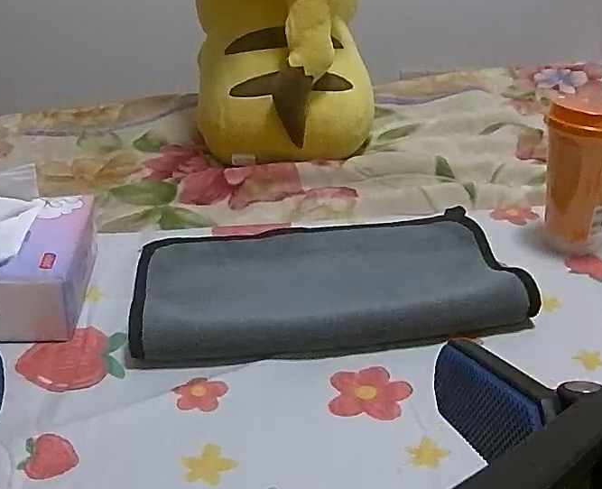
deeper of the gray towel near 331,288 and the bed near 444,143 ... The bed.
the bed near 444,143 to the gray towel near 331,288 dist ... 18.3 inches.
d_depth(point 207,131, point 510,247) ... 10.6 inches.
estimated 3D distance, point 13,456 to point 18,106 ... 63.1 inches.
